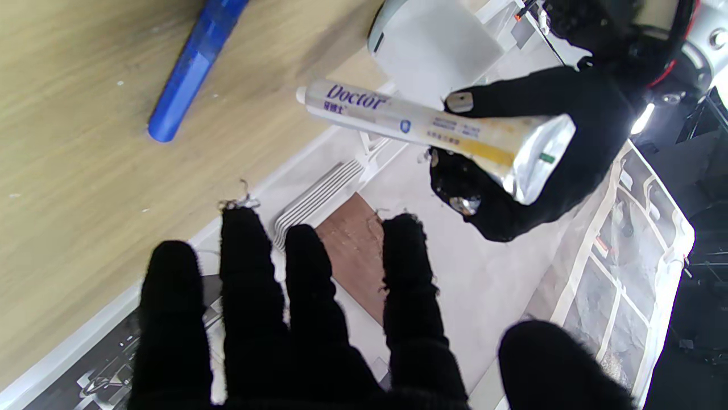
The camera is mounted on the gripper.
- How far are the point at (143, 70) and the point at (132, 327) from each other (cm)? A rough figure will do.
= 61
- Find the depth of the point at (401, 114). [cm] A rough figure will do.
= 20
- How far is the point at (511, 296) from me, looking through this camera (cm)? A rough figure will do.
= 79
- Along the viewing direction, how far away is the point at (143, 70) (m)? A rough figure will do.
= 0.15
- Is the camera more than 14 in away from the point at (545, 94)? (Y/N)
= N.
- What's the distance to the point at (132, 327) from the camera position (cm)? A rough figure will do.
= 58
